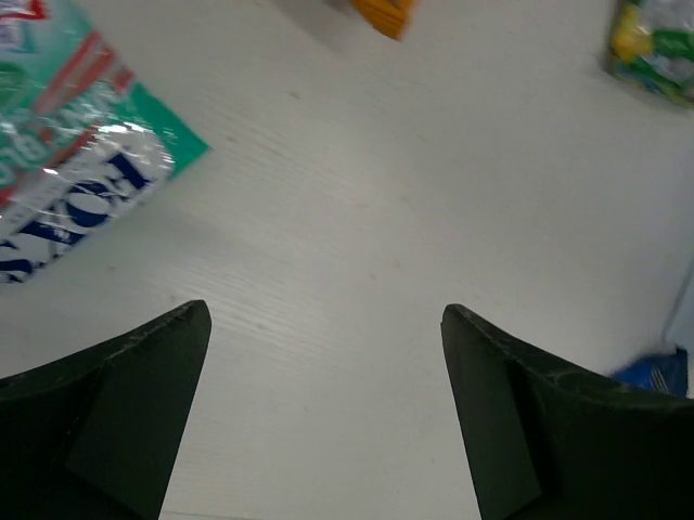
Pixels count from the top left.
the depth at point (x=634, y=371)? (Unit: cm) Depth: 42.1 centimeters.
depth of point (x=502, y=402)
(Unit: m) It's 0.093 meters away.
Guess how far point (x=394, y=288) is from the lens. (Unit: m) Estimated at 0.300 meters.
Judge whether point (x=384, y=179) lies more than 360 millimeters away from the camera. No.
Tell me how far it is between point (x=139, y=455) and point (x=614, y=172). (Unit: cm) Straight line: 41.2 centimeters.
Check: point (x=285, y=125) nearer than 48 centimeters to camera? Yes.
